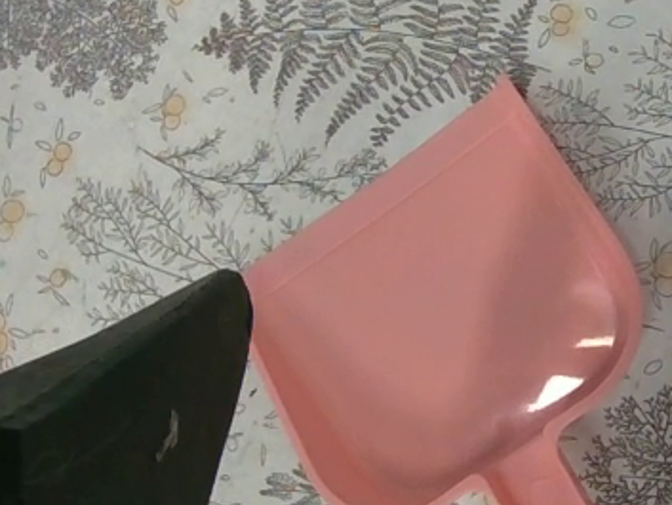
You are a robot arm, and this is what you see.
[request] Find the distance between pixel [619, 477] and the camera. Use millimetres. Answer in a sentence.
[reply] The camera is separated from pixel [619, 477] by 289 millimetres.
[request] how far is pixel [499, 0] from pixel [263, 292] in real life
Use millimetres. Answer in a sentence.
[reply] The real-world distance between pixel [263, 292] and pixel [499, 0] is approximately 155 millimetres.
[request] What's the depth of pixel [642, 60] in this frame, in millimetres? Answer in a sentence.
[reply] The range from the camera to pixel [642, 60] is 301 millimetres.
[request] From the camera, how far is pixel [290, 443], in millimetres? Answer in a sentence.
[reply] Pixel [290, 443] sits 344 millimetres from the camera.
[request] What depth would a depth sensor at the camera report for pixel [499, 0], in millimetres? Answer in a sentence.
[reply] Pixel [499, 0] is at a depth of 328 millimetres.
